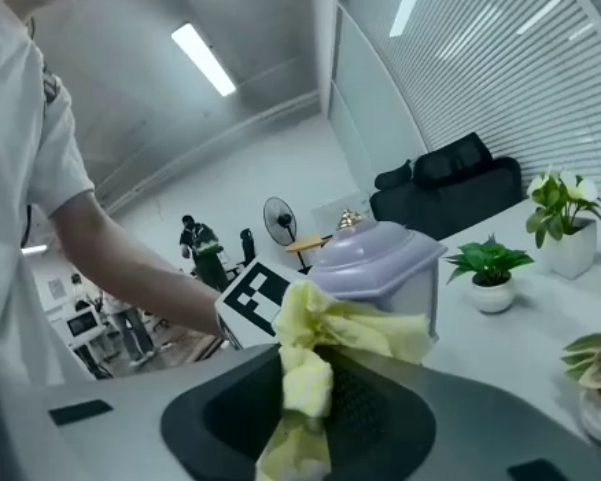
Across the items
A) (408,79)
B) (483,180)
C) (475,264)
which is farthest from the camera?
(408,79)

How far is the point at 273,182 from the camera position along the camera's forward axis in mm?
3432

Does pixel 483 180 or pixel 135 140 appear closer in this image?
pixel 483 180

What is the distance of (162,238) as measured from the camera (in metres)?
3.70

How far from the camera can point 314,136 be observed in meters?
3.29

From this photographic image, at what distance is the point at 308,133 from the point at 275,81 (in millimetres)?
1007

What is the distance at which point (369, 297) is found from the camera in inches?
3.59

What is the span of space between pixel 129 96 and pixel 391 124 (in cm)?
309.5

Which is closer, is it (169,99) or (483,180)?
(483,180)

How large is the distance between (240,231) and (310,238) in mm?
1951

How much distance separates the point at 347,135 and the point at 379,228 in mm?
2946

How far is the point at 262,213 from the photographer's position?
3502 mm

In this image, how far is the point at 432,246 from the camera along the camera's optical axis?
0.09m

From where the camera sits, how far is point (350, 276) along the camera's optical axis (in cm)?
8.7

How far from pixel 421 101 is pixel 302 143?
260.4 cm

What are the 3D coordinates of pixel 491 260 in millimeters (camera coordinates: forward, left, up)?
(195, -229, -24)

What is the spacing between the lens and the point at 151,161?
327.6 cm

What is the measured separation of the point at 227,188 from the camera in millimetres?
3503

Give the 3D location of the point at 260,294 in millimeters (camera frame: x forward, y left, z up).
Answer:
(177, 36, -48)

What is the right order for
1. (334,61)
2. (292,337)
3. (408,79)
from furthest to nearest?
(334,61), (408,79), (292,337)

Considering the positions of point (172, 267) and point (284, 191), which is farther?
point (284, 191)

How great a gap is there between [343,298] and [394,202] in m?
1.47

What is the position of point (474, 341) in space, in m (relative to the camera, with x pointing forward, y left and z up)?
(0.185, -0.202, -0.118)
